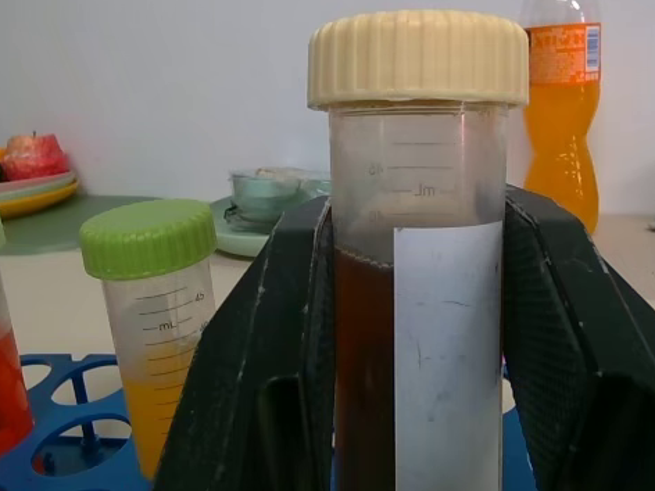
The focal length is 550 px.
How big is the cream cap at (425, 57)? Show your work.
True span ≈ 3.3 cm
Edge pixels: (310, 60), (527, 56)
Span in the image = √((527 − 310)² + (60 − 56)²) = 217 px
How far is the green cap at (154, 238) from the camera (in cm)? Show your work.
True span ≈ 3.2 cm
Edge pixels: (83, 250), (214, 228)
Span in the image = √((214 − 83)² + (250 − 228)²) = 133 px
Depth = focal length × true span / span in the image = 550 × 3.2 / 133 = 13.2 cm
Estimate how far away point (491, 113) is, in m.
0.081
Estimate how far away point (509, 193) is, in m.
0.091
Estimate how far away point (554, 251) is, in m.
0.072
